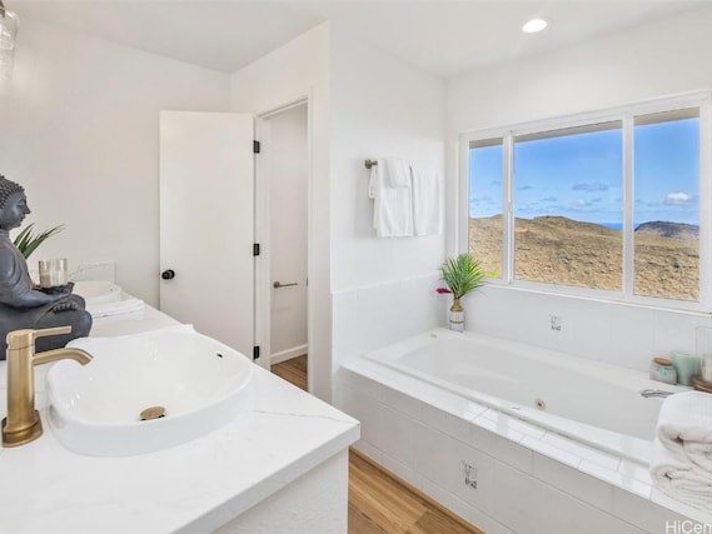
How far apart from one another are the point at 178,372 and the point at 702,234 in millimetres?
2619

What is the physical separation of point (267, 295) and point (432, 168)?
159 cm

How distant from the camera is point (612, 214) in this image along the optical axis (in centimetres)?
232

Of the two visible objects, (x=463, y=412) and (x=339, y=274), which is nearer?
(x=463, y=412)

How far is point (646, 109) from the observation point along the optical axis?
2.15m

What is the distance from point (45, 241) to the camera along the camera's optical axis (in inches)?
88.0

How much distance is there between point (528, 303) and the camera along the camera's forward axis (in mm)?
2619

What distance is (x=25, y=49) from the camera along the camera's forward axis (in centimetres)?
214

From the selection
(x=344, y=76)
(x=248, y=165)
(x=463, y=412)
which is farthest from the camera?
(x=248, y=165)

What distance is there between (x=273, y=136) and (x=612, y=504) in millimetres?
3276

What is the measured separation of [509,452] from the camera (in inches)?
60.0

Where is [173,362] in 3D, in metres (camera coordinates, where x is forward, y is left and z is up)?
(1.22, 0.58, -0.30)

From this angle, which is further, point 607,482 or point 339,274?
point 339,274

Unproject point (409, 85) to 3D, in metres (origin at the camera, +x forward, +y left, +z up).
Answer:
(2.68, -0.39, 1.30)

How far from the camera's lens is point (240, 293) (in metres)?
2.80

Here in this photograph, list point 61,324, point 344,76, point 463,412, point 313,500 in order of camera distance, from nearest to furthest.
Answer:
point 313,500 < point 61,324 < point 463,412 < point 344,76

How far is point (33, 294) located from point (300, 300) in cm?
260

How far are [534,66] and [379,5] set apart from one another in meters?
1.20

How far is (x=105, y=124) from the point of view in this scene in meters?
2.42

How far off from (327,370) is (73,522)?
1.81 m

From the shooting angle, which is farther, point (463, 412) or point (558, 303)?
point (558, 303)

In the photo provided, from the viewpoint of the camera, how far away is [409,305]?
2775mm

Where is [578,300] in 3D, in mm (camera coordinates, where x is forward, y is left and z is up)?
(2385, -1442, -219)
